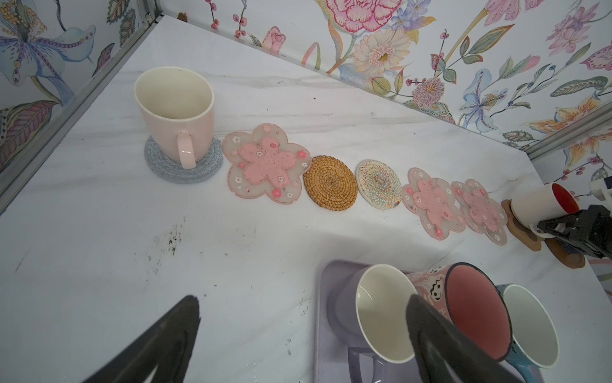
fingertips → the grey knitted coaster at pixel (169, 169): 30 centimetres
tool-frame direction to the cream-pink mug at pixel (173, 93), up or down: Up
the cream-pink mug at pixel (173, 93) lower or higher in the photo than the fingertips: Higher
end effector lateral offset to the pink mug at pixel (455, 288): 19 centimetres to the right
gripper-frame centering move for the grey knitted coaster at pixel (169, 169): 19 centimetres to the left; 3 centimetres down
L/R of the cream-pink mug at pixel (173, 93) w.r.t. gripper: Left
